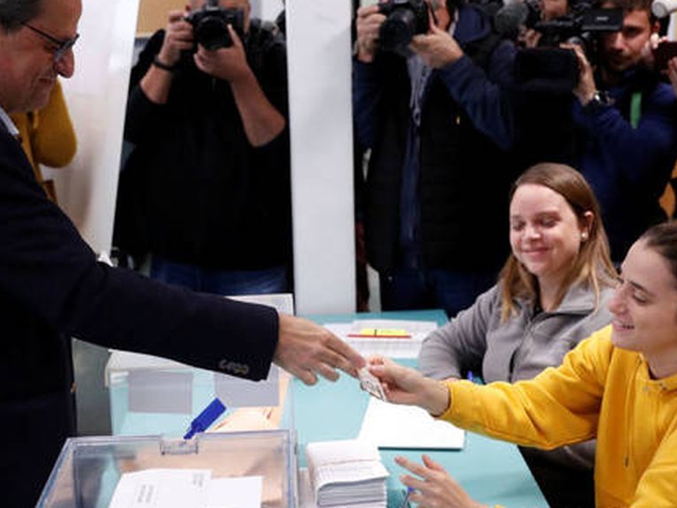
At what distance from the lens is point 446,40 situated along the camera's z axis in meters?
2.74

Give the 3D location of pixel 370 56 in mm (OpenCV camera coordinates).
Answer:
(98, -602, 2846)

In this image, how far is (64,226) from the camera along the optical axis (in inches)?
53.9

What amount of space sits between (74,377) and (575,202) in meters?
1.20

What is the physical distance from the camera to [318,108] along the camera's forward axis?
2807mm

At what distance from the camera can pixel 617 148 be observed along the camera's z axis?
286 centimetres

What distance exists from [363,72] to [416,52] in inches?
7.8

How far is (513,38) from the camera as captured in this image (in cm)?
303

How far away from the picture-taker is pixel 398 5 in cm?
272

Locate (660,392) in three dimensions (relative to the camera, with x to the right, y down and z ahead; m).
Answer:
(0.57, 0.25, 1.63)

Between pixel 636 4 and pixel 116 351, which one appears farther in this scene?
pixel 636 4

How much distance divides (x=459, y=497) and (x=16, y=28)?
3.30 ft

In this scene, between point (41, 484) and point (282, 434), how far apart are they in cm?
40

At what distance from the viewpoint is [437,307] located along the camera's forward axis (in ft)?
9.80

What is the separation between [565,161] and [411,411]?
118 centimetres

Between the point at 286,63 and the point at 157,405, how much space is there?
55.0 inches

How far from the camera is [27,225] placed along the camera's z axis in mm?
1333

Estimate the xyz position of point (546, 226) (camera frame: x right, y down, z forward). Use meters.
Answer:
(0.49, -0.07, 2.21)

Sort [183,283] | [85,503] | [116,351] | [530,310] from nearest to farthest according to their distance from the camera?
[85,503], [116,351], [530,310], [183,283]

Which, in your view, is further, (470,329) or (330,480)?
(470,329)

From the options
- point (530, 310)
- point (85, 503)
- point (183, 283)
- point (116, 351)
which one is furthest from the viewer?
point (183, 283)

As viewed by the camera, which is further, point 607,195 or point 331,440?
point 607,195

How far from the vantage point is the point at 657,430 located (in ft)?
5.34
